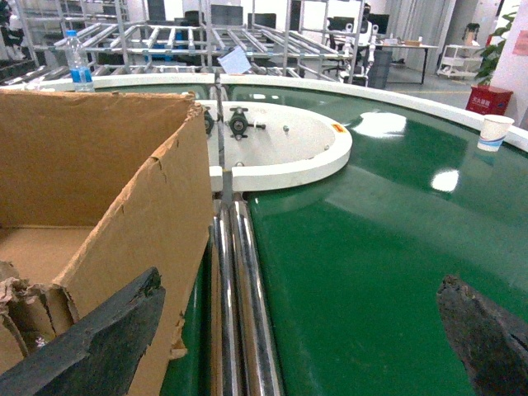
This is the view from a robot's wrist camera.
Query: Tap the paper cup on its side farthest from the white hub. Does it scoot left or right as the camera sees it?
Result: left
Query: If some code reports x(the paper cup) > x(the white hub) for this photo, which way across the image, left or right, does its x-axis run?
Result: right
